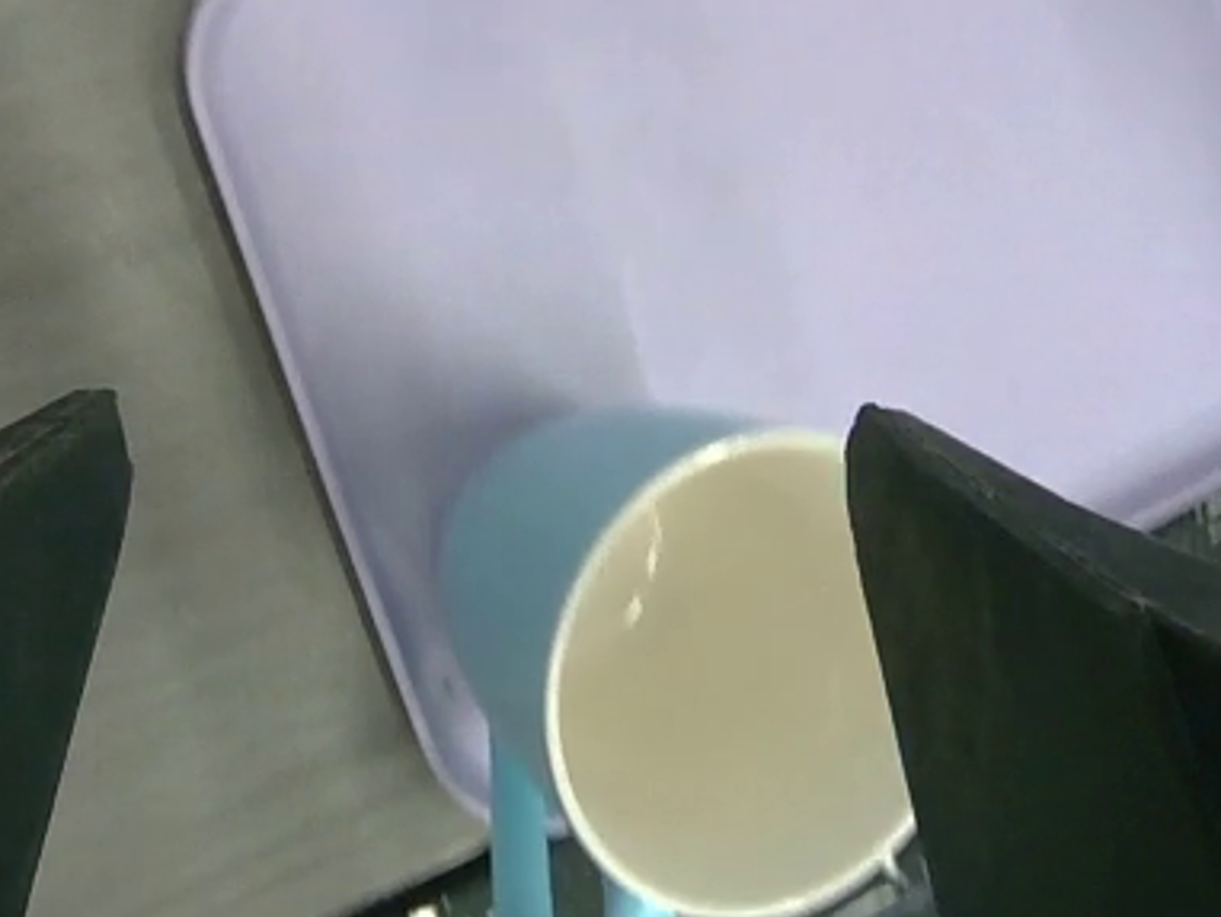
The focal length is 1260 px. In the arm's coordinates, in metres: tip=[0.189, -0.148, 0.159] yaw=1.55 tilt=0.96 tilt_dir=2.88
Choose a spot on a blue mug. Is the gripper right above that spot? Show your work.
Blue mug: at (599, 519)
Where the gripper would land: (291, 372)
Offset right in the picture ≈ 0.036 m
Offset up in the picture ≈ -0.021 m
Picture right, in the arm's axes = (cos(yaw), sin(yaw)) = (cos(1.55), sin(1.55)) = (0.021, 1.000)
Picture up, in the arm's axes = (-sin(yaw), cos(yaw)) = (-1.000, 0.021)
Move = offset right * picture right + offset up * picture up = 0.036 * (0.021, 1.000) + (-0.021) * (-1.000, 0.021) = (0.022, 0.036) m
New position = tip + move = (0.189, -0.148) + (0.022, 0.036) = (0.211, -0.112) m
Distance to move = sqrt(0.022^2 + 0.036^2) = 0.042 m
Lined up (within 0.02 m)? 0.042 >= 0.02, so no
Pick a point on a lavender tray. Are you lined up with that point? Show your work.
Lavender tray: at (803, 103)
Where the gripper would land: (291, 372)
Offset right in the picture ≈ 0.132 m
Offset up in the picture ≈ 0.070 m
Picture right, in the arm's axes = (cos(yaw), sin(yaw)) = (cos(1.55), sin(1.55)) = (0.021, 1.000)
Picture up, in the arm's axes = (-sin(yaw), cos(yaw)) = (-1.000, 0.021)
Move = offset right * picture right + offset up * picture up = 0.132 * (0.021, 1.000) + 0.070 * (-1.000, 0.021) = (-0.067, 0.133) m
New position = tip + move = (0.189, -0.148) + (-0.067, 0.133) = (0.122, -0.015) m
Distance to move = sqrt((-0.067)^2 + 0.133^2) = 0.149 m
Lined up (within 0.02 m)? 0.149 >= 0.02, so no
